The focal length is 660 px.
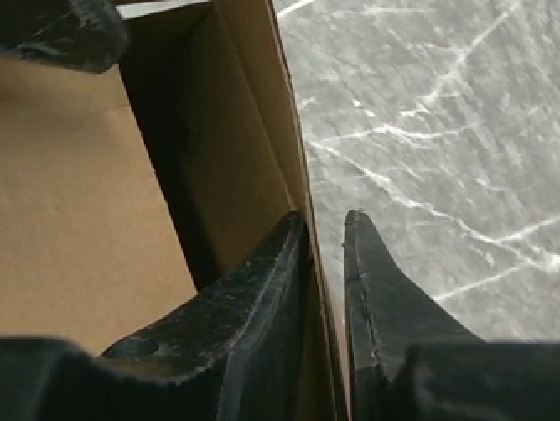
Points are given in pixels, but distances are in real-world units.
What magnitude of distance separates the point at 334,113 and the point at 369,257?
28.8cm

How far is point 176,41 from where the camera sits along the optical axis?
0.610 feet

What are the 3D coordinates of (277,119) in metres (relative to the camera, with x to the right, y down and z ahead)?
(0.000, -0.020, 0.143)

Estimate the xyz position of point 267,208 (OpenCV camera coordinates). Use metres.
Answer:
(-0.003, -0.001, 0.164)

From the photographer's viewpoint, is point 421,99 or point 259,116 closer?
point 259,116

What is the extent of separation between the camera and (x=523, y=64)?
45.2 cm

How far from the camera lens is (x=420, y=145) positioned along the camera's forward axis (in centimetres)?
41.0

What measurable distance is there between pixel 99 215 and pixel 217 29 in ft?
0.174

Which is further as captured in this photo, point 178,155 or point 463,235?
point 463,235

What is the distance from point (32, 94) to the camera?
15.2 centimetres

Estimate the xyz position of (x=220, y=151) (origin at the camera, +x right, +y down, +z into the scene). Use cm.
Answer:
(-1.6, -1.6, 18.4)

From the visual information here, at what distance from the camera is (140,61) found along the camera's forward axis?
7.69 inches

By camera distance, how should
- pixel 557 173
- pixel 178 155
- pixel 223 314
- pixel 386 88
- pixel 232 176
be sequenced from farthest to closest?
1. pixel 557 173
2. pixel 386 88
3. pixel 178 155
4. pixel 232 176
5. pixel 223 314

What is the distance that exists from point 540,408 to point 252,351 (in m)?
0.050

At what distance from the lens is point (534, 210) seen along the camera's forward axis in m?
0.436

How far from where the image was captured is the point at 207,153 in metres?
0.194

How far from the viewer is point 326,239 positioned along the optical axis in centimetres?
37.8

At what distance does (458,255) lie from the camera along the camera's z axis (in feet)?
1.340

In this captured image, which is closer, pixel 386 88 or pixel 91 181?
pixel 91 181

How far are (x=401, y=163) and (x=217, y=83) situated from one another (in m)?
0.248

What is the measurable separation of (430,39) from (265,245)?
0.342 metres

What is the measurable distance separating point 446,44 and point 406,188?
108 mm

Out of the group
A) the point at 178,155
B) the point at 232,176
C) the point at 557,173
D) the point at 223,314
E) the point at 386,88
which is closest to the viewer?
the point at 223,314
